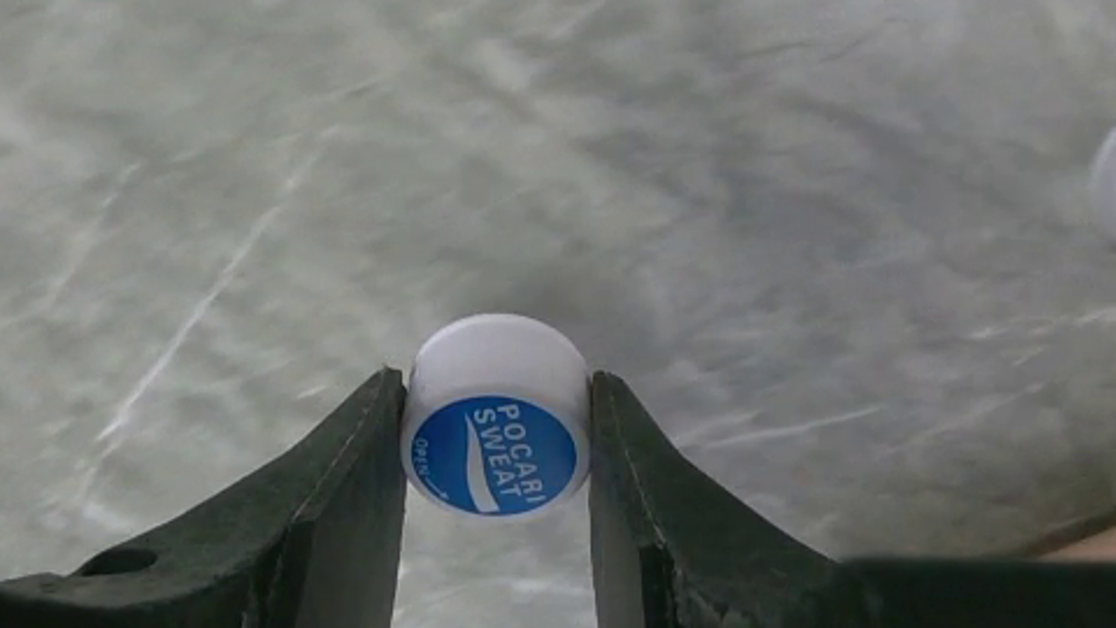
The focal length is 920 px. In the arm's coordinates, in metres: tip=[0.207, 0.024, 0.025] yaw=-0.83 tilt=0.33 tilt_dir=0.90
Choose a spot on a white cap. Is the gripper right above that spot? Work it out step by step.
White cap: at (498, 384)
Going straight down, the gripper lands at: (495, 390)
Offset right in the picture ≈ 0.003 m
Offset up in the picture ≈ 0.014 m
Picture right, in the arm's axes = (cos(yaw), sin(yaw)) = (cos(-0.83), sin(-0.83)) = (0.675, -0.738)
Picture up, in the arm's axes = (-sin(yaw), cos(yaw)) = (0.738, 0.675)
Move = offset right * picture right + offset up * picture up = 0.003 * (0.675, -0.738) + 0.014 * (0.738, 0.675) = (0.012, 0.007) m
Target = tip + move = (0.207, 0.024) + (0.012, 0.007) = (0.219, 0.031) m
Distance to move = sqrt(0.012^2 + 0.007^2) = 0.014 m
Lined up (within 0.02 m)? 0.014 < 0.02, so yes
